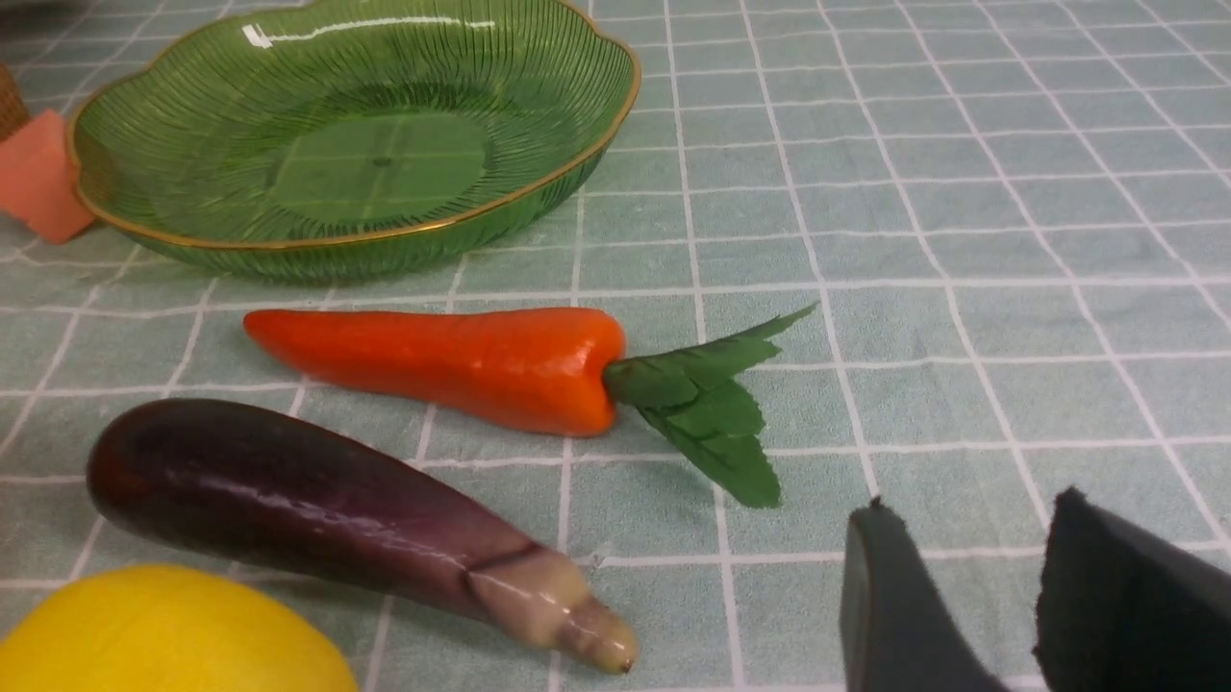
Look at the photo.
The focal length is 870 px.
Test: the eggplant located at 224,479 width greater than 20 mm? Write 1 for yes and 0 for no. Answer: 1
